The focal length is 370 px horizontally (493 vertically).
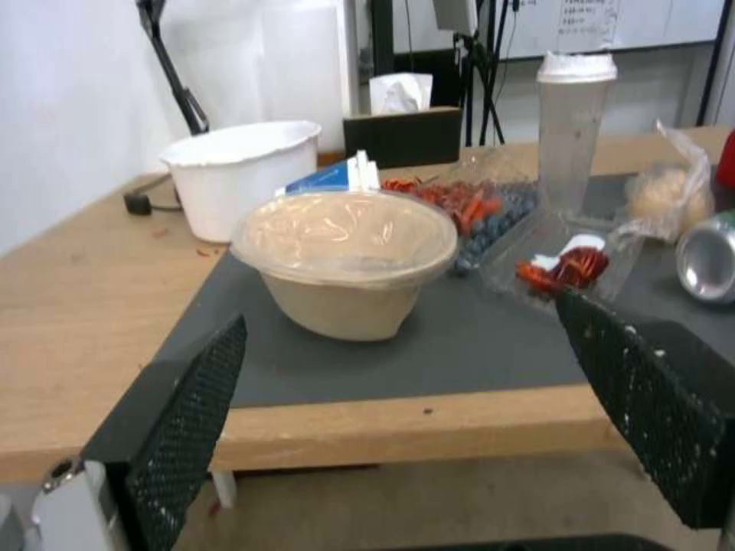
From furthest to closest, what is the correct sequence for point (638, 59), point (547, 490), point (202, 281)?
point (638, 59)
point (547, 490)
point (202, 281)

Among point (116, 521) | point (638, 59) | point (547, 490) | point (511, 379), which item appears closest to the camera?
point (116, 521)

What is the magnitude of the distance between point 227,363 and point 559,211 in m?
0.49

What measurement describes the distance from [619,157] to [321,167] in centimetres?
58.3

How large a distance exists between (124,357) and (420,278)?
0.28 m

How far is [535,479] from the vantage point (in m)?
1.12

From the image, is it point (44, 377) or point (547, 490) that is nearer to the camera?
point (44, 377)

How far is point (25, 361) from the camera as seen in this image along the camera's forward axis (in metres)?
0.35

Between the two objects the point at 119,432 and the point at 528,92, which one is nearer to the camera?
the point at 119,432

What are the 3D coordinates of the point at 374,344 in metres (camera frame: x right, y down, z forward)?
(0.006, 0.042, 0.320)

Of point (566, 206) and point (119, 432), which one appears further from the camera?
point (566, 206)

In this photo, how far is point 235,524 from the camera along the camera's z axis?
1080 mm

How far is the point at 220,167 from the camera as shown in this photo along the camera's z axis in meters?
0.46

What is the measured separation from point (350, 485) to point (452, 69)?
221.8cm

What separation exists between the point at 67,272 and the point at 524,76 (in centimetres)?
288.0

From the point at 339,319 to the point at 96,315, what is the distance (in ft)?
0.95

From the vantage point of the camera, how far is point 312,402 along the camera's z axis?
0.900ft

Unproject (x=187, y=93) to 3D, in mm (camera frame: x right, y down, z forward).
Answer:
(-337, -262, 693)

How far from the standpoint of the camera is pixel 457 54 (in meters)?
2.54

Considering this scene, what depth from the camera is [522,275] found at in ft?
1.14

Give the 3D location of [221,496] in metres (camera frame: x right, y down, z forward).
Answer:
(-0.436, 0.487, 1.112)

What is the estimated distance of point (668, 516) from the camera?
1.02m

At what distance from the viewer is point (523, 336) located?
1.027 feet
